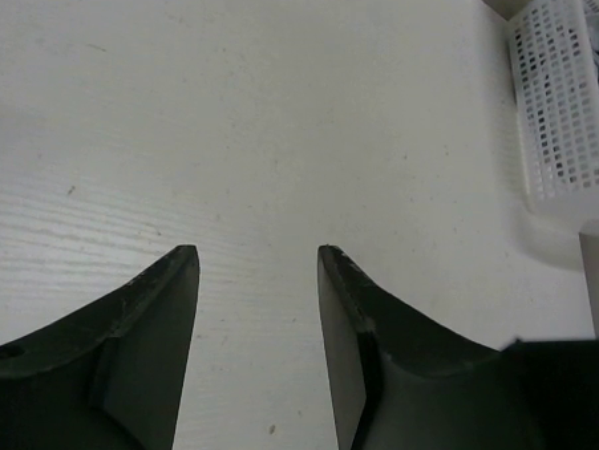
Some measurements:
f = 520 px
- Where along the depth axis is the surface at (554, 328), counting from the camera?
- 63.7 cm
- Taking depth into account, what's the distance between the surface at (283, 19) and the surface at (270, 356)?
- 25.7 cm
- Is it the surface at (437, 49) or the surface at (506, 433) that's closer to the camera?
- the surface at (506, 433)
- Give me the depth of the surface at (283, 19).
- 40.3 cm
